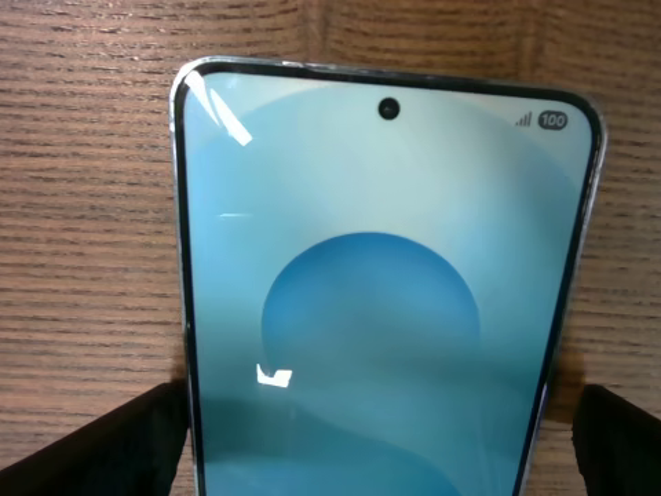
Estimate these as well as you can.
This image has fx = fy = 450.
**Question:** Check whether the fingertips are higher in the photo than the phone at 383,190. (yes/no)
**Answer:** No.

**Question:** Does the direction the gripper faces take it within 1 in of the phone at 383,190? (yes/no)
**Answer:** No.

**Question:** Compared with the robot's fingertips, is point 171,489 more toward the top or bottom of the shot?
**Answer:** Bottom.

